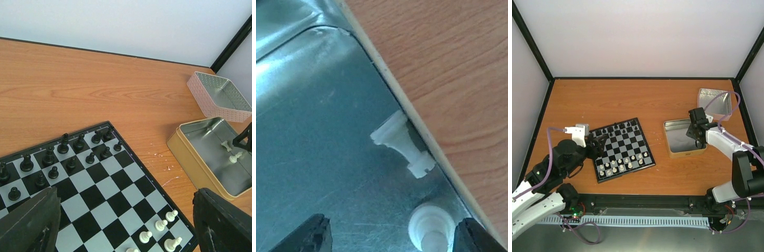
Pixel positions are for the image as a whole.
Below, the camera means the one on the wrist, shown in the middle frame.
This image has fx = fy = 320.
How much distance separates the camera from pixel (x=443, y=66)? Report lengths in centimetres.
Its depth is about 15.0 cm.
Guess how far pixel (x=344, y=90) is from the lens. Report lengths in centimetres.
It's 14.9 cm away.
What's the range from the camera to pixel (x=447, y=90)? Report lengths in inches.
Pixel (x=447, y=90) sits about 5.9 in away.
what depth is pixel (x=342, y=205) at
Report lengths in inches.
Close to 5.8 in.
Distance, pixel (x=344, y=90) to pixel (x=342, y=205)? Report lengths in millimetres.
Roughly 53 mm.
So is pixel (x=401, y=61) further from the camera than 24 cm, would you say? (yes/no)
No.
